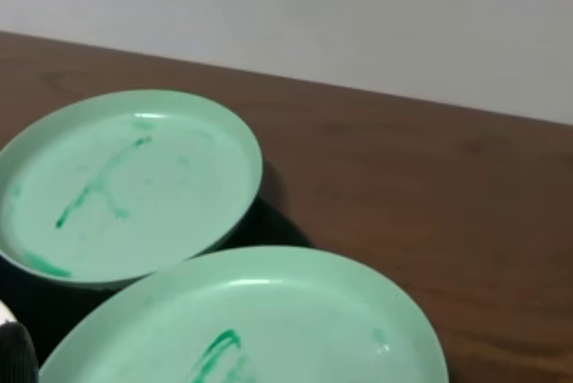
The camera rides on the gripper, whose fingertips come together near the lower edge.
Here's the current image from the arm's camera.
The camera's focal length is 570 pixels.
### If we only count the gripper's forward direction, how far is the pale cyan plate at (x=123, y=184) from the fingertips?
a) 28 cm b) 44 cm
a)

### Looking at this frame, should the TCP go left to align with the pale cyan plate at (x=123, y=184)?
a) No b) Yes
b)

